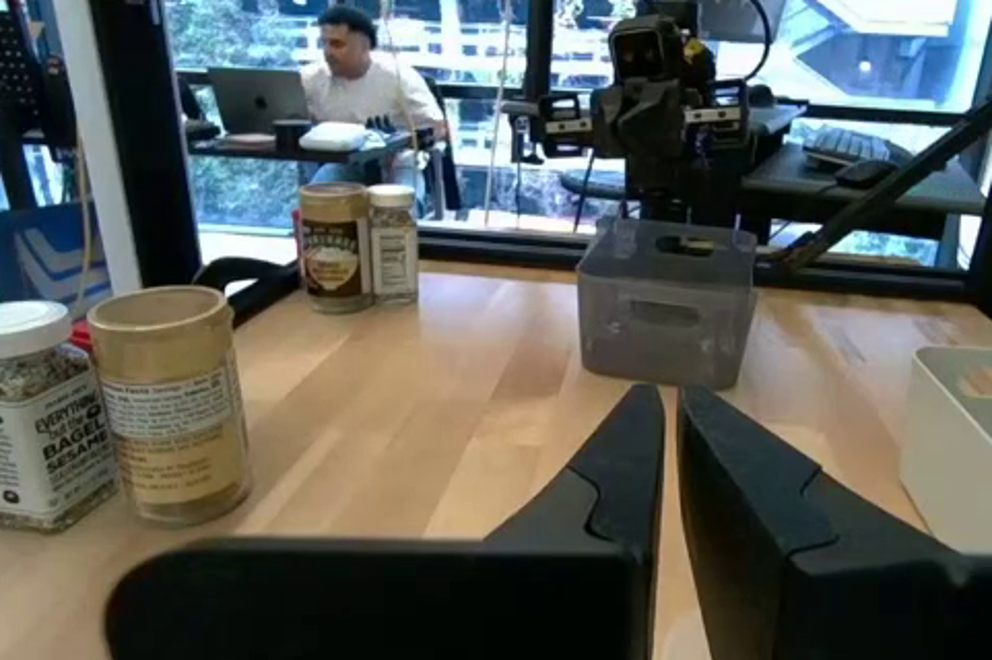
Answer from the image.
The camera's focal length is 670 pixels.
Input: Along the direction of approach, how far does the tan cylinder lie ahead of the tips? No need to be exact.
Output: Still 18 cm.
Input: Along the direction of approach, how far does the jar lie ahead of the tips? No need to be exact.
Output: Still 17 cm.
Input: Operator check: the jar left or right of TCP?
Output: Left, that's it.
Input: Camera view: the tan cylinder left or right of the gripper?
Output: Left for the tan cylinder.
